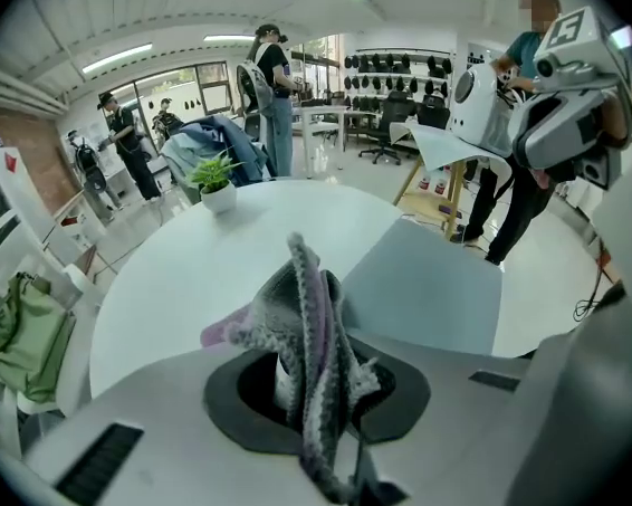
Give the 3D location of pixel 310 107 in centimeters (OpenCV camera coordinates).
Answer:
(-4.0, -142.7, 133.5)

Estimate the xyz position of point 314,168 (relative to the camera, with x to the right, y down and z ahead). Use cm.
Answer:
(-1.8, -115.1, 212.6)

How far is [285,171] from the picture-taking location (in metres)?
1.643

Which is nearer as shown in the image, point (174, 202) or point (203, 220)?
point (203, 220)

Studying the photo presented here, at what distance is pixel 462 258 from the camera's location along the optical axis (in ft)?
0.521

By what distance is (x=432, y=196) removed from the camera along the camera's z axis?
0.995 m

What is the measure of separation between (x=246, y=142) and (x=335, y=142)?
3.036m

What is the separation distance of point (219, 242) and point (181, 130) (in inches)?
31.63

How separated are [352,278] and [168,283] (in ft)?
0.729

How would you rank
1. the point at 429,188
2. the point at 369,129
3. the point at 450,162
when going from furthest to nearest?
1. the point at 369,129
2. the point at 429,188
3. the point at 450,162

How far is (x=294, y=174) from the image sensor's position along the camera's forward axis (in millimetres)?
1999

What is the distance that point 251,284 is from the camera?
0.558 feet

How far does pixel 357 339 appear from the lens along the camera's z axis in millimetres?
88

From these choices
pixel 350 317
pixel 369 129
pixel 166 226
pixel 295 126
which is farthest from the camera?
pixel 369 129

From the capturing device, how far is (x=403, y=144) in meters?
2.575

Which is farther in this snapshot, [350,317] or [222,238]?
[222,238]

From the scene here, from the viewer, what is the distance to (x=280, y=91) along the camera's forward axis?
3.560 ft

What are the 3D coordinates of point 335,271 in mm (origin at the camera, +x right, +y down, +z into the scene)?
(20, 20, 174)

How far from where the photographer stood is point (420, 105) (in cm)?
173.3

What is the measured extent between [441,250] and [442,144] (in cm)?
66.2

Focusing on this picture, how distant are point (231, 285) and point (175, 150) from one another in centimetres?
76.4

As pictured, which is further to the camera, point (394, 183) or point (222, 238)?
point (394, 183)

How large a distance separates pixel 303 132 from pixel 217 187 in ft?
5.686
